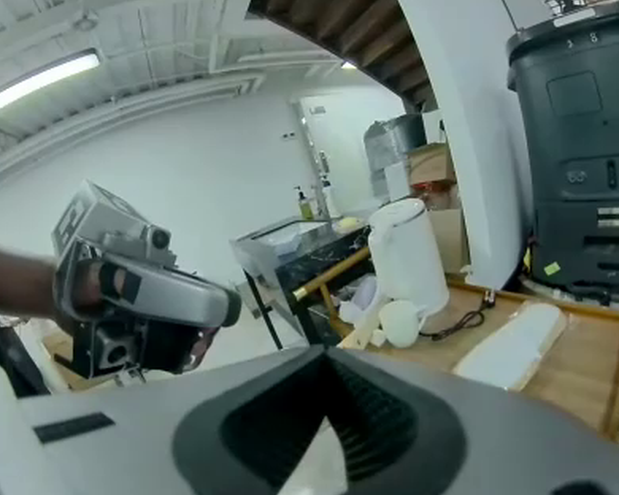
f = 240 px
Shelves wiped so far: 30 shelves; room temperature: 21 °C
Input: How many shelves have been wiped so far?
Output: So far, 30 shelves have been wiped.
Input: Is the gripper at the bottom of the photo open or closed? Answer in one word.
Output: Open
Input: What distance separates the spot near (x=510, y=348) from the camera?
Output: About 0.3 meters
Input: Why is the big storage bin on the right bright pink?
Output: It isn't pink; it's dark grey.
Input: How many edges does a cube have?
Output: Twelve edges
Input: How far would I have to move to get from the spot at (x=151, y=205) to the spot near (x=510, y=348) in a straight line?
Output: About 3.4 meters
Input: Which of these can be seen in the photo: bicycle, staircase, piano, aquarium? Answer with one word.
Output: Staircase
